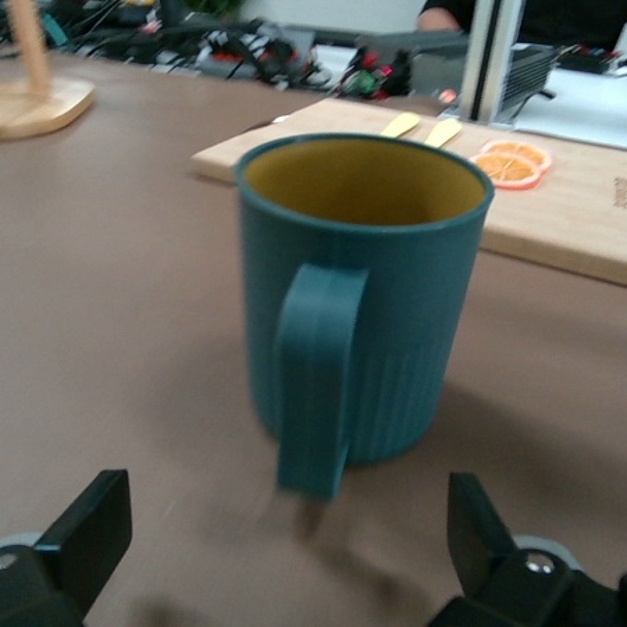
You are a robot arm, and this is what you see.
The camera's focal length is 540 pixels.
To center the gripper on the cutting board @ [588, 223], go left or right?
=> right
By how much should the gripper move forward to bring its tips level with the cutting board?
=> 195 millimetres
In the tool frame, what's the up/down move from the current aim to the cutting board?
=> 95 millimetres up
